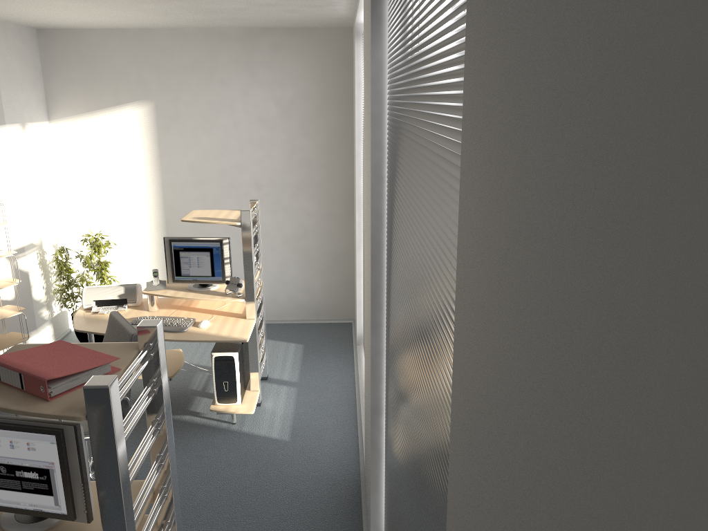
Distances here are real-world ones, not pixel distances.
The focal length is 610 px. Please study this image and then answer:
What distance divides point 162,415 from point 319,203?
4.23m

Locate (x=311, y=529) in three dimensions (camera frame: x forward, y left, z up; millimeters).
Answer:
(3444, 239, -1485)

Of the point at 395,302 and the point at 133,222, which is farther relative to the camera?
the point at 133,222

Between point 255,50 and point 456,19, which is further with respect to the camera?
point 255,50

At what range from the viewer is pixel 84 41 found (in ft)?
19.2

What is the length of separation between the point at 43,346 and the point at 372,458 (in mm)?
1608

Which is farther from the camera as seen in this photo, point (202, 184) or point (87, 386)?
point (202, 184)

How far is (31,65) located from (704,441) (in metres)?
6.60

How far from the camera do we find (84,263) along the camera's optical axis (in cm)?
611

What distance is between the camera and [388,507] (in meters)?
2.74

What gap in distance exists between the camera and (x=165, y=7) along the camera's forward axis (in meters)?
4.53

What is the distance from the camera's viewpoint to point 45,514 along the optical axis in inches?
83.2

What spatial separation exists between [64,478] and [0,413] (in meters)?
3.26

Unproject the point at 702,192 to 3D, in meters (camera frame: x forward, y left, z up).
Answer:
(0.21, -0.12, 0.03)

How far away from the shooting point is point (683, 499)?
0.23 meters

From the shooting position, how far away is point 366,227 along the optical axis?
10.6 feet

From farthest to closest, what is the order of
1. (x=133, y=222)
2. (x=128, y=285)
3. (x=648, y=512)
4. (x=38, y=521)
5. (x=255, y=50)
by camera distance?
1. (x=133, y=222)
2. (x=255, y=50)
3. (x=128, y=285)
4. (x=38, y=521)
5. (x=648, y=512)

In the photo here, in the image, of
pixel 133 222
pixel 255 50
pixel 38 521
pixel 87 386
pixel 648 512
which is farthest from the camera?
pixel 133 222

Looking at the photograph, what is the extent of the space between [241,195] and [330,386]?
2.27 meters

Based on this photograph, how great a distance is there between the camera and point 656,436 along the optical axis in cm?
25

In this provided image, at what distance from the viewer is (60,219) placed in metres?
6.26

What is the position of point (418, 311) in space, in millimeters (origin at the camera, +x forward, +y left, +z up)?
(1571, -166, -118)

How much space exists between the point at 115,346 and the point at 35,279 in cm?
410
